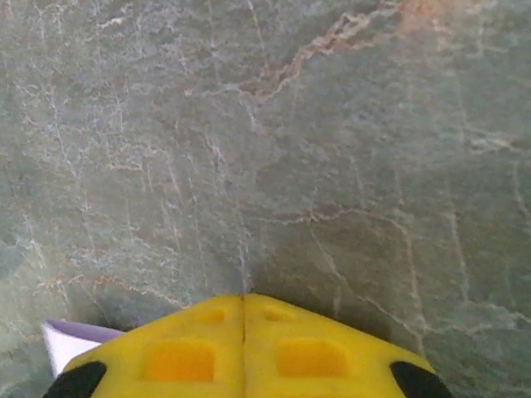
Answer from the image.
**Question:** The light purple folded-paper paper plane — depth?
1) 3.2in
2) 4.8in
**Answer:** 2) 4.8in

**Question:** does the tool need to go right to center on the light purple folded-paper paper plane
1) Yes
2) No
**Answer:** 2) No

